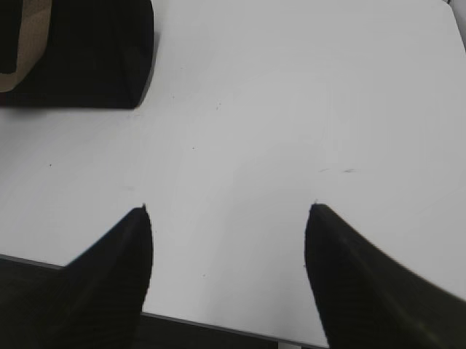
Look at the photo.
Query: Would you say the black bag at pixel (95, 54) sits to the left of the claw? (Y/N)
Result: Y
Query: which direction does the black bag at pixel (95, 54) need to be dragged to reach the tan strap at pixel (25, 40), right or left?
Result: Left
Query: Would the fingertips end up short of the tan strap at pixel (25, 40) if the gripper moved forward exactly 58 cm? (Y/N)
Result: N
